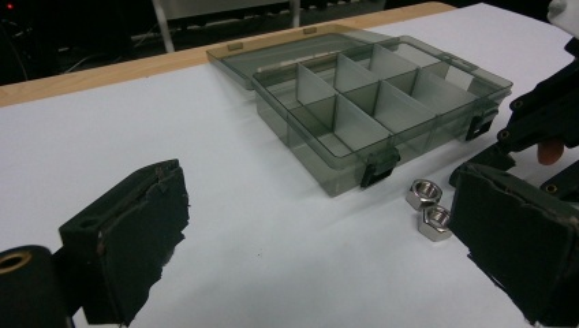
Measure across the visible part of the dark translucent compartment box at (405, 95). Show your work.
Real span ≈ 20.8 cm
Opposite edges: (270, 128), (492, 75)
Span in pixels = √((492 - 270)² + (128 - 75)²) = 228 px
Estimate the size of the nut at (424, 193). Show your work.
Real span ≈ 2.3 cm
Opposite edges: (412, 206), (435, 183)
Span in pixels = √((435 - 412)² + (206 - 183)²) = 33 px
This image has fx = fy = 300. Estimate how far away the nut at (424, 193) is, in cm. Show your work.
Depth = focal length · real span / span in pixels = 300 · 2.3 / 33 = 20.9 cm
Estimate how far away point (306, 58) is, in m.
0.37
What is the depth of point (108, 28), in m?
1.40
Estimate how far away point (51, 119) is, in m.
0.28
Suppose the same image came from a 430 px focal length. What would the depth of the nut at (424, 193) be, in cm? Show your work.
Depth = focal length · real span / span in pixels = 430 · 2.3 / 33 = 30.0 cm
